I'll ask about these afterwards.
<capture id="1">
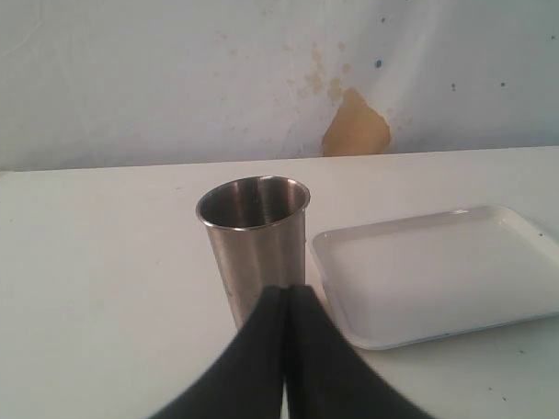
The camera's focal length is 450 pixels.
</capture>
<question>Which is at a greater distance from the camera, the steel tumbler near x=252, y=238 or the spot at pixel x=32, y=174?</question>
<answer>The spot at pixel x=32, y=174.</answer>
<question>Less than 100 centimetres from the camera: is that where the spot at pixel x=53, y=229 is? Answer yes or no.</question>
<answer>Yes.</answer>
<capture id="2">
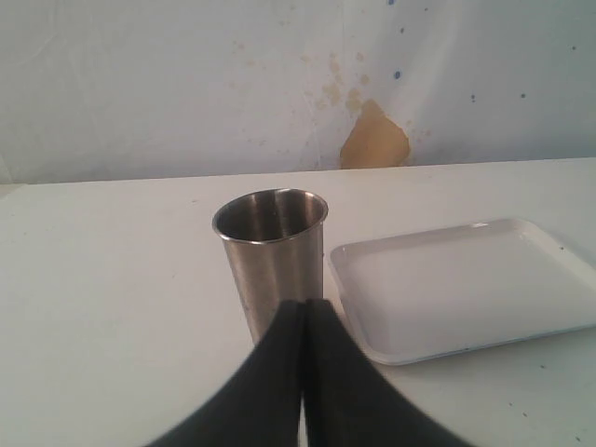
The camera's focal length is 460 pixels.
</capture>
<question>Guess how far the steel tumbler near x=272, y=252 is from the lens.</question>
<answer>30.4 centimetres.</answer>
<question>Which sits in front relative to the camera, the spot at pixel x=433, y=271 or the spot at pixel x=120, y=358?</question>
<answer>The spot at pixel x=120, y=358.</answer>
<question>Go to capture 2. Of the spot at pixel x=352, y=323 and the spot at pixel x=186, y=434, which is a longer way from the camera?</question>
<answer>The spot at pixel x=352, y=323.</answer>
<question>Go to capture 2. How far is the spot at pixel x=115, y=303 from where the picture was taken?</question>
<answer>44.2 centimetres.</answer>
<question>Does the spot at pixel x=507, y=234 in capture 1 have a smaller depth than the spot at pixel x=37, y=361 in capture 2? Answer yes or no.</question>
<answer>No.</answer>
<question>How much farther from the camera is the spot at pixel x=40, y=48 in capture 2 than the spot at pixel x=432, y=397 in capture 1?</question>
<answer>34.6 centimetres.</answer>
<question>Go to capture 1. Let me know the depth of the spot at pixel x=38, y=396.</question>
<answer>34.0 centimetres.</answer>
